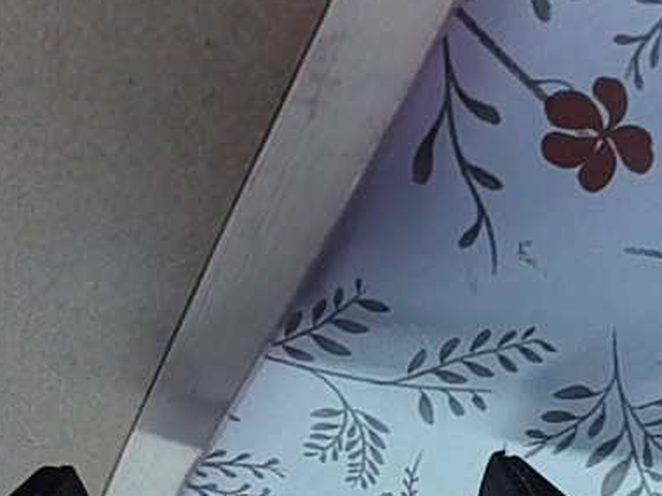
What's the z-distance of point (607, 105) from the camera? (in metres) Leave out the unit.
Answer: 0.086
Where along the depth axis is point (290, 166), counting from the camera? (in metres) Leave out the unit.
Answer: 0.097
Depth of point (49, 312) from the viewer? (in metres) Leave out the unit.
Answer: 0.123
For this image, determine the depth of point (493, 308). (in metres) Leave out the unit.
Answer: 0.103
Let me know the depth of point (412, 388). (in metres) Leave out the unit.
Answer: 0.113
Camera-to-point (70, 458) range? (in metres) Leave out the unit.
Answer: 0.139
